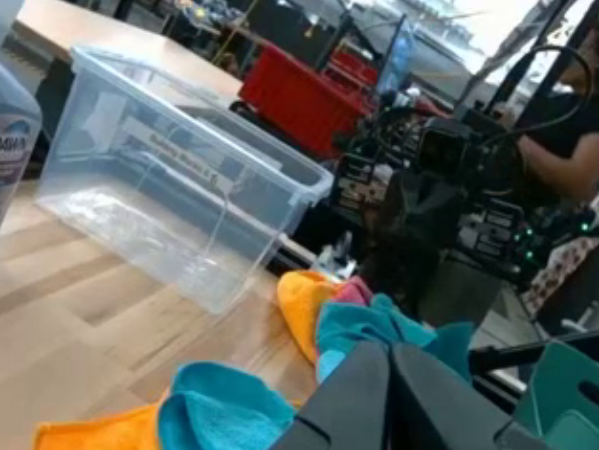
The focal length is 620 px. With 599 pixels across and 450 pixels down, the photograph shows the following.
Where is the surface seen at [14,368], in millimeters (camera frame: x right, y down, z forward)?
(-170, 86, 375)

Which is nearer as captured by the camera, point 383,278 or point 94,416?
point 94,416

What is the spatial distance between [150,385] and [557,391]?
0.466 meters

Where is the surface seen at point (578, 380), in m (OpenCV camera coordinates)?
(0.314, 0.174, 0.668)

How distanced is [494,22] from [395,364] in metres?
5.307

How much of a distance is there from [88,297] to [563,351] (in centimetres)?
50.3

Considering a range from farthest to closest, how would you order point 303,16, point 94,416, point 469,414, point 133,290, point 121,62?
point 303,16 → point 121,62 → point 133,290 → point 94,416 → point 469,414

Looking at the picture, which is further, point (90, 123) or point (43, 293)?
point (90, 123)

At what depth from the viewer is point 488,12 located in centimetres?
490.4

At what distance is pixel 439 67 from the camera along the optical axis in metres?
5.017

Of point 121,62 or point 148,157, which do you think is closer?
point 148,157

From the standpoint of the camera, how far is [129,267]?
22.99 inches

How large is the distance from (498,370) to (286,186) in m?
0.410

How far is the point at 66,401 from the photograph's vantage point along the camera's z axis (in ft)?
1.219

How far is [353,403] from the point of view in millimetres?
77

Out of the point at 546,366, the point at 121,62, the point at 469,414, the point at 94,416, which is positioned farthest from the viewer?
the point at 546,366

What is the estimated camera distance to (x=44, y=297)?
1.520 feet

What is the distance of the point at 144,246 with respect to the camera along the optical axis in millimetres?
592

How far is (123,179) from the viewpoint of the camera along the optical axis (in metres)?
0.577

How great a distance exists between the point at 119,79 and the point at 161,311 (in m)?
0.198

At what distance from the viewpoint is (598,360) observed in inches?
28.35

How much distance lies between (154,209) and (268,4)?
185.29 inches

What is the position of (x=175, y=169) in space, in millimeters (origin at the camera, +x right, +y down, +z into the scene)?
(-109, -48, 562)
